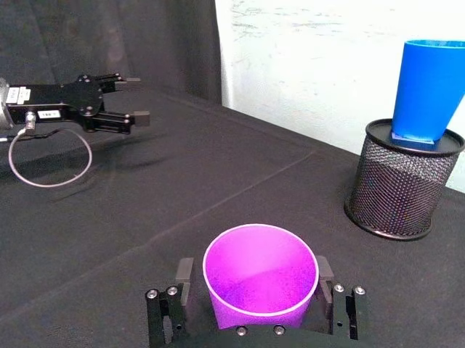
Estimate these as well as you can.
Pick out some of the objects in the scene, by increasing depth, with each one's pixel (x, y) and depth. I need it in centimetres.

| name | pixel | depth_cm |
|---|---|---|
| blue cup | [431, 88] | 23.9 |
| black mesh pen holder | [399, 185] | 26.0 |

